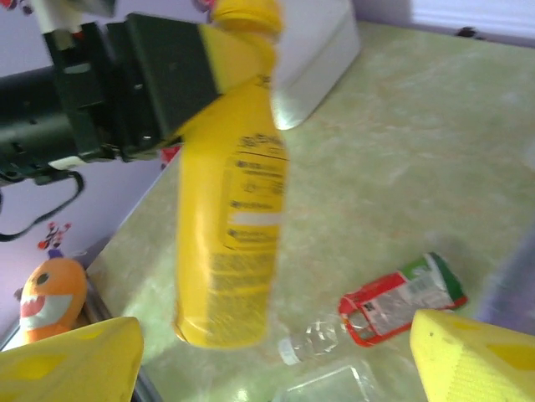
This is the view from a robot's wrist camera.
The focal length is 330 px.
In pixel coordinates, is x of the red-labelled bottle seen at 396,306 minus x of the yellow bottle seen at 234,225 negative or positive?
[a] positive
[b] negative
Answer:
a
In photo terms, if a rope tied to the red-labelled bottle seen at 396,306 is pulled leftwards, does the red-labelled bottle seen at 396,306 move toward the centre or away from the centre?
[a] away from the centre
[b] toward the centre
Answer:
b
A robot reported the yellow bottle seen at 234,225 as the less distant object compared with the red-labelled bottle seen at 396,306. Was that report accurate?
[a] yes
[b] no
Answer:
a
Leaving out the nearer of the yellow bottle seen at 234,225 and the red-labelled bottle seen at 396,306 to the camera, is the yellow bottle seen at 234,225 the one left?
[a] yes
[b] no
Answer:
b
